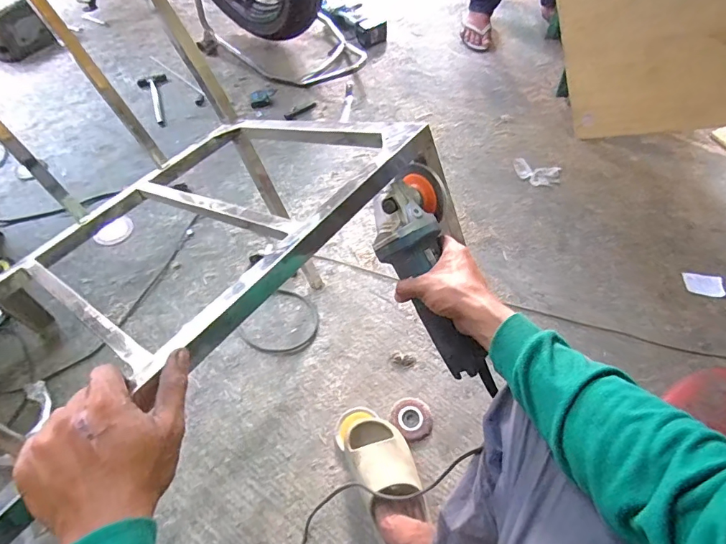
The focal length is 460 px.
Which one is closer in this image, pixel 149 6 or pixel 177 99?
pixel 177 99

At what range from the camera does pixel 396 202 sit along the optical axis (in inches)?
21.73

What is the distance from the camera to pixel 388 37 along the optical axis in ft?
6.120

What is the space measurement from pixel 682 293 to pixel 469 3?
1493 mm

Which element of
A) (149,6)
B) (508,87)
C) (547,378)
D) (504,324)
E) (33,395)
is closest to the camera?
(547,378)

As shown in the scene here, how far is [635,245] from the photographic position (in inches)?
48.04

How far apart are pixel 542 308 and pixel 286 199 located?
2.643 feet

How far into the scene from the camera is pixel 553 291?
1.150 meters

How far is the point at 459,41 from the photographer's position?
1810 millimetres

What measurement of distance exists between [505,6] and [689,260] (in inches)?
55.50

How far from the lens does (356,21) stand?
186.0cm

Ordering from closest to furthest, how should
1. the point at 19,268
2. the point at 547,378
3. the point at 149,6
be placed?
the point at 547,378 < the point at 19,268 < the point at 149,6

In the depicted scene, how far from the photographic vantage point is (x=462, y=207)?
1.342 m

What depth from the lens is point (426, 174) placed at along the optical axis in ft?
1.917

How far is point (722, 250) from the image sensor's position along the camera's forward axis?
1.187m

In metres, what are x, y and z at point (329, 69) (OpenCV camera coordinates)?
(-0.122, -0.762, 1.736)

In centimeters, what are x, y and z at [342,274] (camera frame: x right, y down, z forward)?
(-5.1, 0.6, 120.1)

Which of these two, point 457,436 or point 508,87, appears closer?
point 457,436

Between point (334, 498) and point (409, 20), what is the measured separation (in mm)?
1841

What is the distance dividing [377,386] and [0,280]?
2.295ft

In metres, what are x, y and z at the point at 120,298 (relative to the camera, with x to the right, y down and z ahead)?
(-0.618, 0.069, 1.219)

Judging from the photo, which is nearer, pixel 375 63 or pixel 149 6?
pixel 375 63

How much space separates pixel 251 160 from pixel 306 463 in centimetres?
63.4
